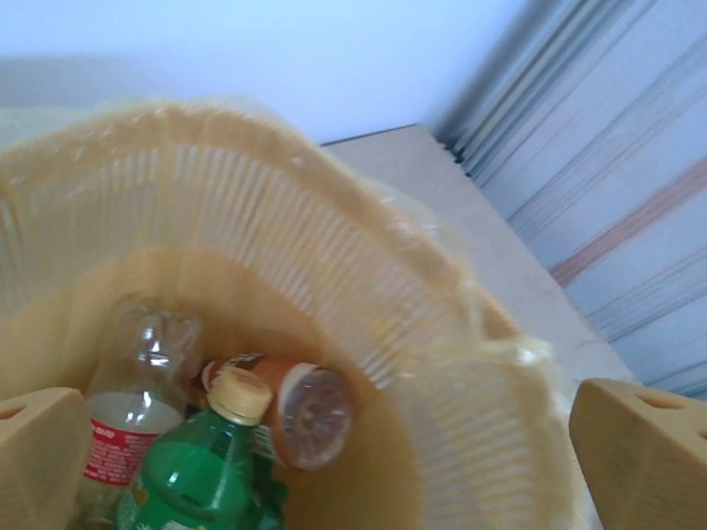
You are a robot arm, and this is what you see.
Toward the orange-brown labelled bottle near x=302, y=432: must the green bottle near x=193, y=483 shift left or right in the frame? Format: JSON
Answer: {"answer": "right"}
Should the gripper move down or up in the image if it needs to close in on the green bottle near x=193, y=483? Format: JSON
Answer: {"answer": "down"}
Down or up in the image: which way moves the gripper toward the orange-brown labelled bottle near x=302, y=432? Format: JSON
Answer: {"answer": "down"}
